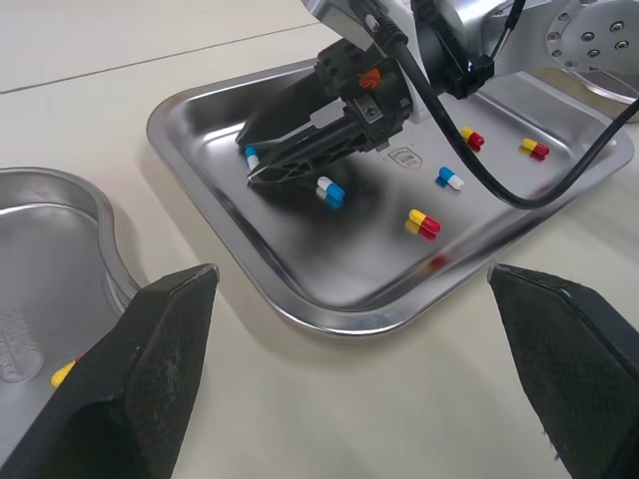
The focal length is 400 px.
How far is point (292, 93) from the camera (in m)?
0.251
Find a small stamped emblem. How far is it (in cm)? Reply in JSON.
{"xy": [404, 157], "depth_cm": 28.1}
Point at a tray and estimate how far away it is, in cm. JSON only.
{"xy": [344, 269], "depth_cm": 21.0}
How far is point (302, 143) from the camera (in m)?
0.221
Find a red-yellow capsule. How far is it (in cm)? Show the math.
Pixel: (471, 134)
Endpoints: (463, 127), (481, 146)
Apparent size = √((481 − 463)² + (146 − 127)²) = 26 px
Real size ≈ 2.0 cm
Depth = focal length × real size ÷ apparent size = 400 × 2.0 ÷ 26 = 30.8 cm
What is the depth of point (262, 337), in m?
0.178
